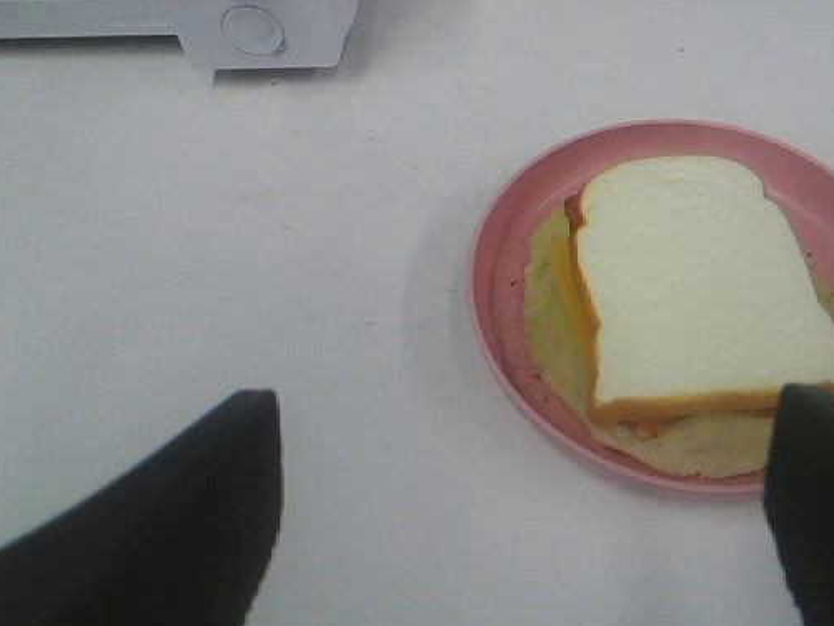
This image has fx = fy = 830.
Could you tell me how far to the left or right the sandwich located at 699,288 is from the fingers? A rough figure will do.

Best guess: 81 mm right.

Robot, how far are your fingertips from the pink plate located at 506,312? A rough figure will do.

Distance is 291 mm.

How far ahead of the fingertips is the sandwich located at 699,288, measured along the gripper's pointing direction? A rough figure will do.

226 mm ahead.

